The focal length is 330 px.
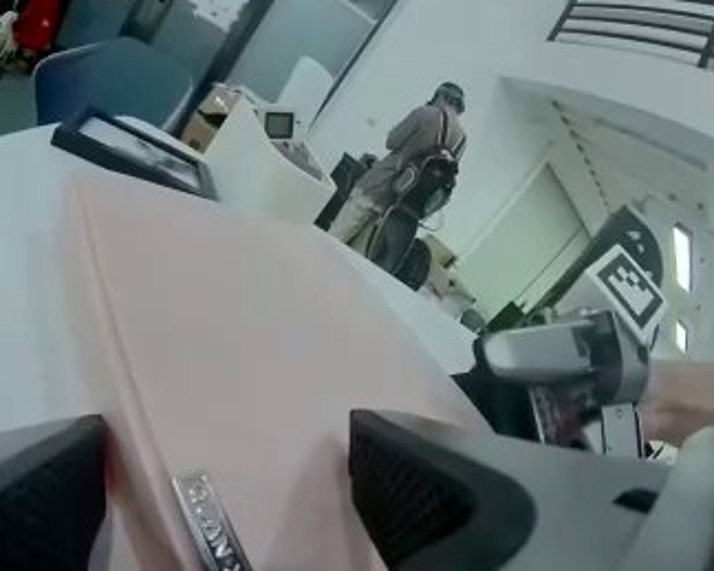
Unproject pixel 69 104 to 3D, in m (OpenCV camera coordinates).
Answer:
(-0.619, -0.418, 0.492)

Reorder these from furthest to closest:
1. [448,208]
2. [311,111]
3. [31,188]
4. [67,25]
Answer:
[448,208] → [67,25] → [311,111] → [31,188]

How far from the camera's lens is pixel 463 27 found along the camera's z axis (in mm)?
2597

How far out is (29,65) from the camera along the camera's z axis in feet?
4.693

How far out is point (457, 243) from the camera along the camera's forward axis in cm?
394.7

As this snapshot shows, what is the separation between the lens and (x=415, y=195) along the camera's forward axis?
1985 millimetres

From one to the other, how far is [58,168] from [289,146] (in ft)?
0.744

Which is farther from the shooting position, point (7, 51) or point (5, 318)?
point (7, 51)

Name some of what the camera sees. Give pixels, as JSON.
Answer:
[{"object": "folder", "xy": [243, 353]}]

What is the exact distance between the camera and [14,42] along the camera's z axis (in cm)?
113.7

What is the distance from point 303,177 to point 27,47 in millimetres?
2940

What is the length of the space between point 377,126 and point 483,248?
202.8 centimetres

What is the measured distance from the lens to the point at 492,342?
0.210m

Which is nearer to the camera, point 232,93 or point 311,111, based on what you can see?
point 311,111

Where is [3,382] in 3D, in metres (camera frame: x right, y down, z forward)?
(-0.134, 0.045, 0.081)

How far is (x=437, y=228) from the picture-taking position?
3.728m

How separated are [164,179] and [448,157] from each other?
1857 millimetres

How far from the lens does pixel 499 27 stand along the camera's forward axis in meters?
2.692
